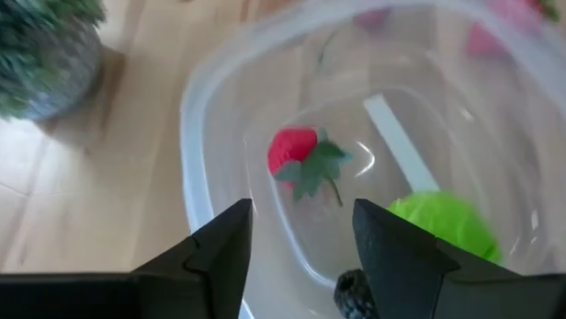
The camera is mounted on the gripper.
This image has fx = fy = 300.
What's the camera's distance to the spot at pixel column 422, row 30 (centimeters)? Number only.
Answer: 19.1
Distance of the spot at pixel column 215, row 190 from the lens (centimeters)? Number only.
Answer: 18.2
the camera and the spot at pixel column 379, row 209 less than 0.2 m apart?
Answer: Yes.
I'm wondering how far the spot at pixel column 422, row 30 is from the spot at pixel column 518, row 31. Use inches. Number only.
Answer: 2.2
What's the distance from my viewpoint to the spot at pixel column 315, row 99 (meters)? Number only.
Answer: 0.188
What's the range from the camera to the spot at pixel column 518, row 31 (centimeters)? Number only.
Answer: 18.0
